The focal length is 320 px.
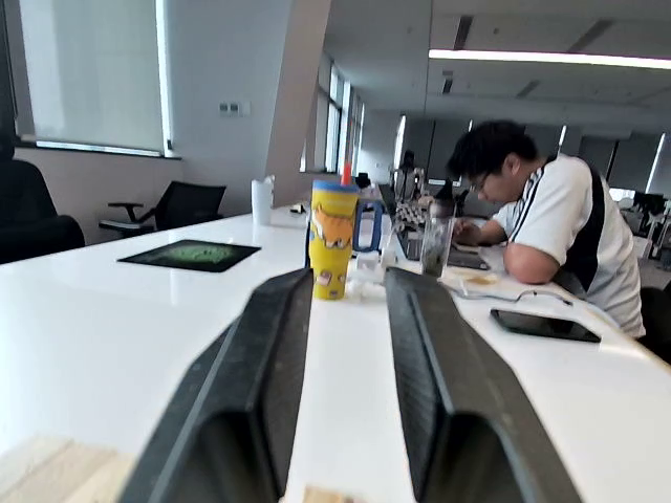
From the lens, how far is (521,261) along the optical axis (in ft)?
2.660

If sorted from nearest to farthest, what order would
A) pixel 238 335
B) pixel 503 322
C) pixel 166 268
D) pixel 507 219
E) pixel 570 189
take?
pixel 238 335 < pixel 503 322 < pixel 166 268 < pixel 570 189 < pixel 507 219

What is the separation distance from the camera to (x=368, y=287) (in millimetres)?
659

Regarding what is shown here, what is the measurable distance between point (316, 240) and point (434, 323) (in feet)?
1.677

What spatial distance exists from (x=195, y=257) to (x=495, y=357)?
814mm

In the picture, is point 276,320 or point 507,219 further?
point 507,219

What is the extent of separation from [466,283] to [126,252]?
32.22 inches

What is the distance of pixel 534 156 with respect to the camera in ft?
3.188

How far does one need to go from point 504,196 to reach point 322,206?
0.730m

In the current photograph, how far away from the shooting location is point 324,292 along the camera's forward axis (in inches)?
23.09

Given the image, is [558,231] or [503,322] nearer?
[503,322]

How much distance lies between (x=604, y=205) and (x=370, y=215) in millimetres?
713

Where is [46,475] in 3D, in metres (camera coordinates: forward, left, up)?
(0.198, 0.187, -0.132)

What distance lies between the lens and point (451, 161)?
1.057m

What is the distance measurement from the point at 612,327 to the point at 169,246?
3.283ft

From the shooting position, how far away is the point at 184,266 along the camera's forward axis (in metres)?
0.698

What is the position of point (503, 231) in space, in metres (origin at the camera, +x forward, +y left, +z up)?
(1.227, -0.624, 0.136)

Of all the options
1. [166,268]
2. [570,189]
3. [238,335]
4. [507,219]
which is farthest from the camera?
[507,219]

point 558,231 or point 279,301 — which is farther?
point 558,231

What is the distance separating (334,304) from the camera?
0.571 metres

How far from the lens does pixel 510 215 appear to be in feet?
3.524

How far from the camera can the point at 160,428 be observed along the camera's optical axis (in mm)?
55

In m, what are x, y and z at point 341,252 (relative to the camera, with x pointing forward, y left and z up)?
(0.570, 0.000, 0.026)
